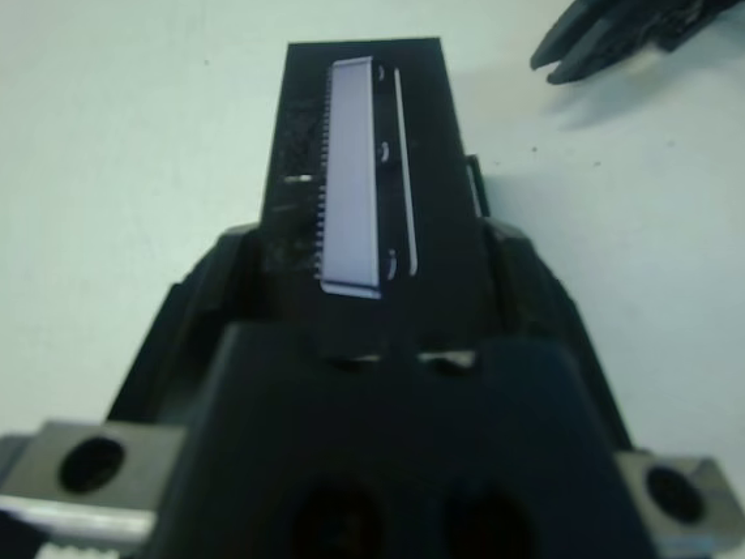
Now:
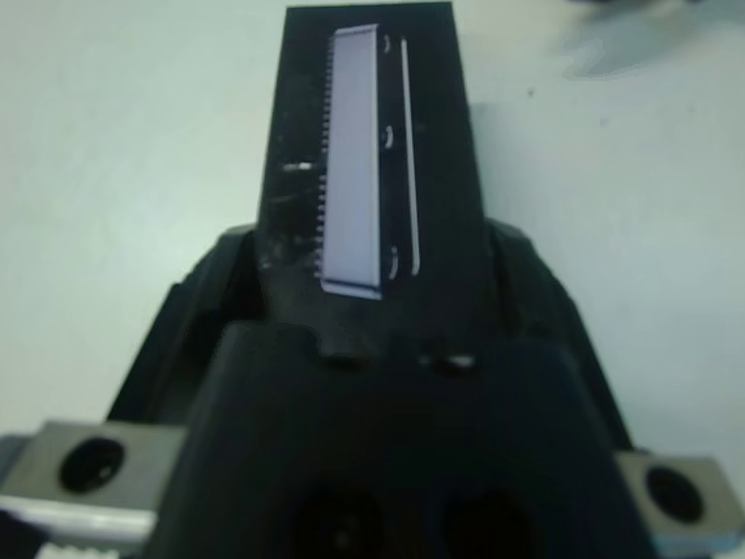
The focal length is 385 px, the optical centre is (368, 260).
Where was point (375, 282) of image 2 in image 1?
moved
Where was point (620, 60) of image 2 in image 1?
[605, 113]
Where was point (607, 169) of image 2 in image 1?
[602, 202]
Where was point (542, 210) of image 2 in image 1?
[550, 241]
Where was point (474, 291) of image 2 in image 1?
moved
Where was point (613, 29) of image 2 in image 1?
[598, 88]
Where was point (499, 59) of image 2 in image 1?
[504, 123]
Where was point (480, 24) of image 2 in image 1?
[487, 97]
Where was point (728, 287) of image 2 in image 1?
[719, 292]
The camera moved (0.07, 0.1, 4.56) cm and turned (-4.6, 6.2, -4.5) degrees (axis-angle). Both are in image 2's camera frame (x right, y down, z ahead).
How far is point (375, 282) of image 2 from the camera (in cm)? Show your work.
Same point in image 1: it moved, so can't triangulate
Depth ~ 8.8 cm
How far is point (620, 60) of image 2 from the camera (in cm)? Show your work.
Same point in image 1: (605, 113)
Lens distortion: small
Without the rotation = (605, 113) rotated by (4.6, -6.2, 4.5) degrees = (569, 104)
Disparity in x = 569 - 620 = -51 px
Pixels from centre = 569 - 368 = 201 px
Depth = (focal length * move right - pixels from centre * move ahead) / disparity = (385 * 0.07 - 201 * 4.56) / (-51) = (26.95 - 916.56) / (-51) = -889.61 / (-51) = 17.4 cm
